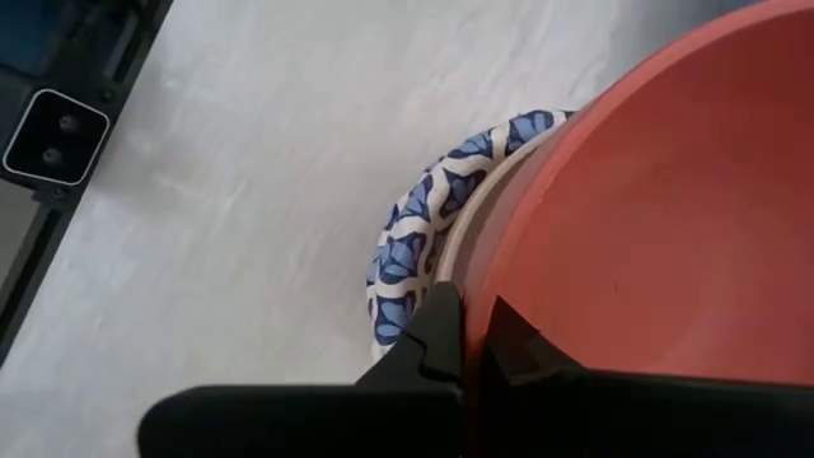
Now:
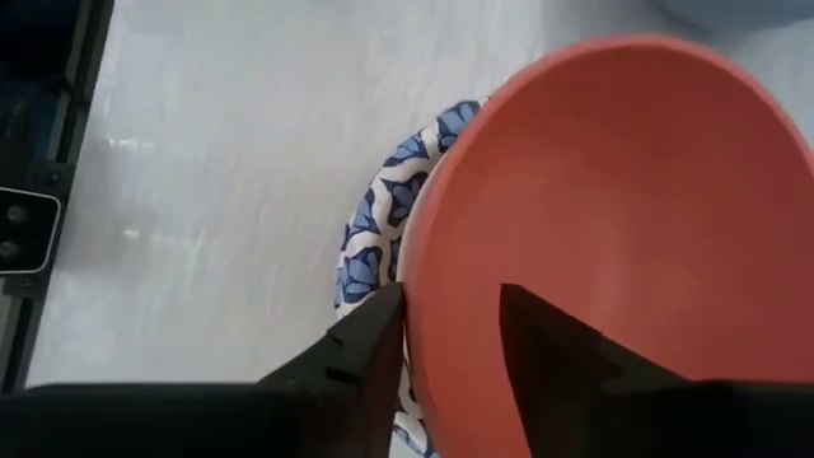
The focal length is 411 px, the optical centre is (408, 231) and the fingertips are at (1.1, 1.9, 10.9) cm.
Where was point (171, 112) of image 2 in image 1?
[232, 61]
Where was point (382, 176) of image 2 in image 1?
[445, 166]
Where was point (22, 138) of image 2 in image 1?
[88, 49]
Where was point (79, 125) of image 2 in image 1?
[141, 50]
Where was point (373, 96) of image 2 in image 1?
[439, 85]
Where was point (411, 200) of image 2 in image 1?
[465, 195]
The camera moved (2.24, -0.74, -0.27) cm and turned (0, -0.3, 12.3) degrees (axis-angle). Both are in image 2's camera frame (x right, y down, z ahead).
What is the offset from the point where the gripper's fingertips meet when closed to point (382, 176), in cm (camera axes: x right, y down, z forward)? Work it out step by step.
Same point in image 1: (445, 166)
Lens distortion: small
Without the rotation = (445, 166) rotated by (0, 0.3, -12.3) degrees = (432, 159)
Parallax in x = 432 - 382 = 50 px
Pixels from centre = 432 - 408 = 24 px
Depth = (focal length · move right - pixels from centre · move ahead) / parallax = (411 · 2.24 - 24 · (-0.27)) / 50 = (920.64 - (-6.48)) / 50 = 927.12 / 50 = 18.5 cm
Right of the camera = (x - centre x) · depth / focal length = (382 - 408) · 18.5 / 411 = -1.2 cm
Down from the camera = (y - centre y) · depth / focal length = (176 - 231) · 18.5 / 411 = -2.5 cm
From the fingertips = (right, down, depth) - fingertips = (-1.2, -2.5, 18.5) - (1.1, 1.9, 10.9) = (-2.3, -4.4, 7.6) cm
Between the fingers? no
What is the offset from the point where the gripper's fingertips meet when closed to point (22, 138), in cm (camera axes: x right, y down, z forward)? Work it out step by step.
Same point in image 1: (88, 49)
Lens distortion: small
Without the rotation = (88, 49) rotated by (0, 0.3, -12.3) degrees = (60, 122)
Parallax in x = 60 - 22 = 38 px
Pixels from centre = 60 - 408 = -348 px
Depth = (focal length · move right - pixels from centre · move ahead) / parallax = (411 · 2.24 - (-348) · (-0.27)) / 38 = (920.64 - 93.96) / 38 = 826.68 / 38 = 21.8 cm
Right of the camera ≈ -20.8 cm
Down from the camera ≈ -5.0 cm
From the fingertips = (right, down, depth) - fingertips = (-20.8, -5.0, 21.8) - (1.1, 1.9, 10.9) = (-21.9, -6.9, 10.9) cm
Between the fingers? no
